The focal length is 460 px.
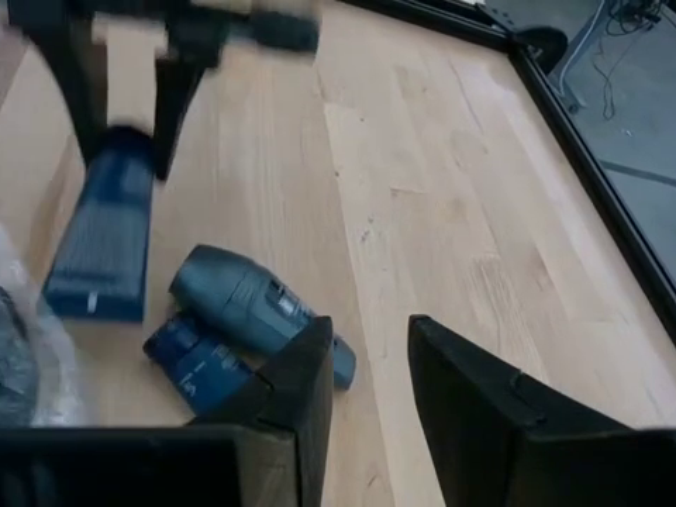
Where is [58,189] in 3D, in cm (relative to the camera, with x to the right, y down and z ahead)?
(-16.9, -3.9, 27.0)

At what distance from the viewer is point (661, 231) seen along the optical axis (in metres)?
2.276

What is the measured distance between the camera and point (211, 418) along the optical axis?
2.32 inches

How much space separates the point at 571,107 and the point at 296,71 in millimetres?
2769

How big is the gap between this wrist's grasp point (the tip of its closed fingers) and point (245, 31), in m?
0.164

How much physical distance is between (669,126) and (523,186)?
3.479 meters

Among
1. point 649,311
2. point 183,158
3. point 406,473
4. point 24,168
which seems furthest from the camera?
point 649,311

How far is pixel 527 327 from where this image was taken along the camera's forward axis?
34.8 cm

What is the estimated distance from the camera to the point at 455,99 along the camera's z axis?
516 millimetres

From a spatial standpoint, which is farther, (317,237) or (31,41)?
(317,237)

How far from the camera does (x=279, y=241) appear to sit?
0.309 m

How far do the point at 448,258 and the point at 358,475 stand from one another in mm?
183

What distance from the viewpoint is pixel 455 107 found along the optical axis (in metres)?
0.505

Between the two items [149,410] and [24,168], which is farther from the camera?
[24,168]

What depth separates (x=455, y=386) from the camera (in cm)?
7.6

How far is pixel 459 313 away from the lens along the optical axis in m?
0.331

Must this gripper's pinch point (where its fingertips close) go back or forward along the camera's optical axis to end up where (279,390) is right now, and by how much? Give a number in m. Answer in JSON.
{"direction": "back", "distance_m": 0.042}

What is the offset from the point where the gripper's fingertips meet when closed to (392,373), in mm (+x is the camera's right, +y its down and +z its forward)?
(26, 55, 172)

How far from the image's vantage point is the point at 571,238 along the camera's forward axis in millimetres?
439

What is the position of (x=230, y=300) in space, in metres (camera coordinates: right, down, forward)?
(-0.054, 0.023, 0.225)

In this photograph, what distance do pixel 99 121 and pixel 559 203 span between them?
1.386ft

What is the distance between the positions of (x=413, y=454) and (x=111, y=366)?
0.554 ft

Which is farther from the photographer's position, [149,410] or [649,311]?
[649,311]

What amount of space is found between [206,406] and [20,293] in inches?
4.47

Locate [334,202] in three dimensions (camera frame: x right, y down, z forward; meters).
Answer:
(-0.003, -0.039, 0.350)

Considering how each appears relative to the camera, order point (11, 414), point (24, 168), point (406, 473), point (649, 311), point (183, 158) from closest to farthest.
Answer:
1. point (11, 414)
2. point (406, 473)
3. point (24, 168)
4. point (183, 158)
5. point (649, 311)

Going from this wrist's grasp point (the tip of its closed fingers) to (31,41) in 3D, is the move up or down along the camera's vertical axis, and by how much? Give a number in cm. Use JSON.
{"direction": "up", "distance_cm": 11.5}
